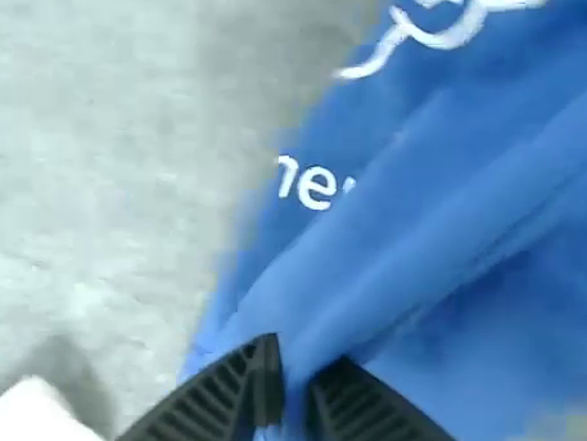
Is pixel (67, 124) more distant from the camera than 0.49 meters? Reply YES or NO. NO.
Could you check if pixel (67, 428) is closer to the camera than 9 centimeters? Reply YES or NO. NO.
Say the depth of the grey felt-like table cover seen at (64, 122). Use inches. About 8.5 inches.
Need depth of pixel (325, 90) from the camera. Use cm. About 19.8 centimeters.
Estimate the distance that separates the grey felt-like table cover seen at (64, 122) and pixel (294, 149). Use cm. About 8.5 centimeters.
